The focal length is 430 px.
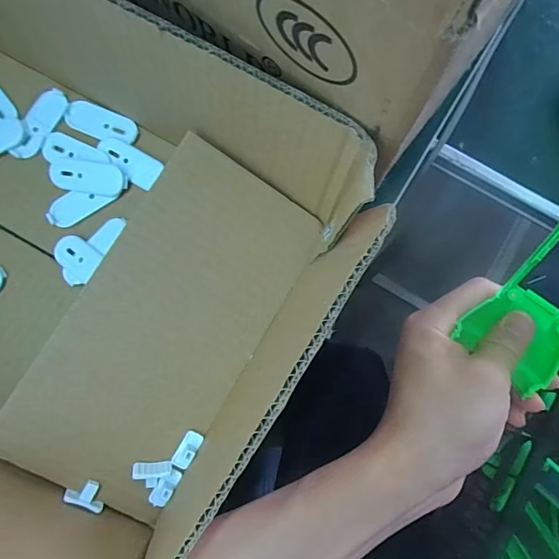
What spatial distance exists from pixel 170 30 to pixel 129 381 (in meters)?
0.173

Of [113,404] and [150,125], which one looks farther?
[150,125]

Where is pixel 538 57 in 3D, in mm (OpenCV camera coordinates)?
(196, -168, 322)

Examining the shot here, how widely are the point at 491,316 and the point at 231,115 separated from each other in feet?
0.607

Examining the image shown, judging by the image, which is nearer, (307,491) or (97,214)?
(307,491)

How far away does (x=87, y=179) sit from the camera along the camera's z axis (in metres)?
0.265

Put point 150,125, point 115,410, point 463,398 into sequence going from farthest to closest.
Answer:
point 150,125, point 115,410, point 463,398

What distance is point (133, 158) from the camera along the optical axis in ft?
0.876

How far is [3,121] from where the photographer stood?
10.79 inches

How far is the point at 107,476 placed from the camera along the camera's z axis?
8.84 inches

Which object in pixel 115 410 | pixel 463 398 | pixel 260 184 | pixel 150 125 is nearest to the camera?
pixel 463 398

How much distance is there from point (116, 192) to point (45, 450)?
150mm

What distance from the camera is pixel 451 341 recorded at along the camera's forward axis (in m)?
0.231

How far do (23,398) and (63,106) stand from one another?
183 millimetres

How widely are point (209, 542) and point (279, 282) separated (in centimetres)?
13.6

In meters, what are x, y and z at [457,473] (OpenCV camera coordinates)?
(0.085, 0.093, 0.204)

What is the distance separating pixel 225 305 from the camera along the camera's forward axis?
0.242 metres

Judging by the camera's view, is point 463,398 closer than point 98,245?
Yes

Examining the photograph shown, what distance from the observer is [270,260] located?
0.248 meters

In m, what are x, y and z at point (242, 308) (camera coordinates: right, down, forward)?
(-0.021, 0.017, 0.245)

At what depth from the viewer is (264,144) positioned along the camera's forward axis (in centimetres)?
24.4

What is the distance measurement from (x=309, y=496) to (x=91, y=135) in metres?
0.247

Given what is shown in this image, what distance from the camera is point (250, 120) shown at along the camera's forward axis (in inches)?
9.46
